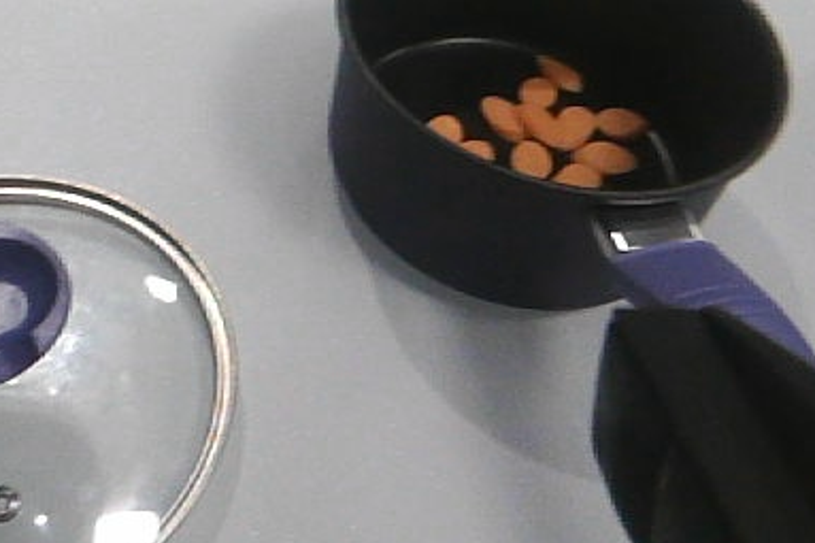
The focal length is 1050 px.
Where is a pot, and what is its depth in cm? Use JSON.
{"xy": [464, 211], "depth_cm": 37.3}
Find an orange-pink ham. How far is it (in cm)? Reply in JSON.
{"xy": [547, 124], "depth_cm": 47.3}
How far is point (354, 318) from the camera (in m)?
0.404
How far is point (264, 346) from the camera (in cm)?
39.2
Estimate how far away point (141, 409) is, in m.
0.370
